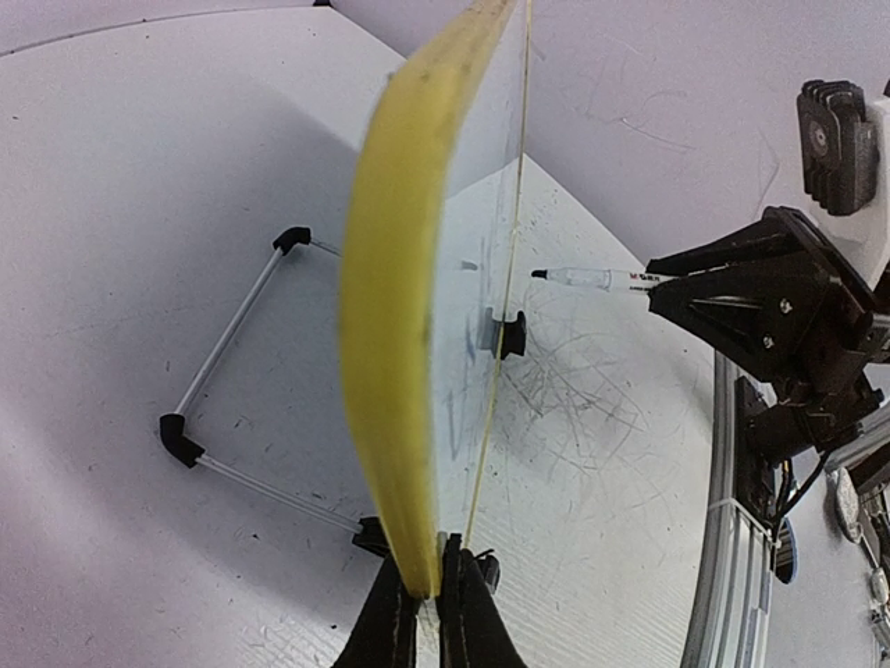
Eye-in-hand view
<question>Along the hand's up/down axis, how far is the marker near (x=604, y=279) from the gripper's pointing line, in centimetres? No need to be exact. Digits only. Positive means down.</question>
<answer>-2</answer>
<question>Along the hand's up/down axis, how far is the board near (x=403, y=316) from the gripper's pointing line, in centimetres? No need to be exact. Digits only. Count down as positive.</question>
<answer>-7</answer>
<question>The gripper needs to line up with the marker near (x=604, y=279); what side-to-side move does that take, in centimetres? No need to be exact. Digits only. Positive means right.</question>
<answer>8</answer>
<question>How far should I advance the hand so its fingertips are level with the marker near (x=604, y=279), in centimetres? No need to be exact. Digits only.</question>
<answer>13</answer>
<question>Please tell me the depth of the board near (x=403, y=316) as seen from the camera. (in centimetres) No need to be exact. Digits only.</question>
<answer>4</answer>
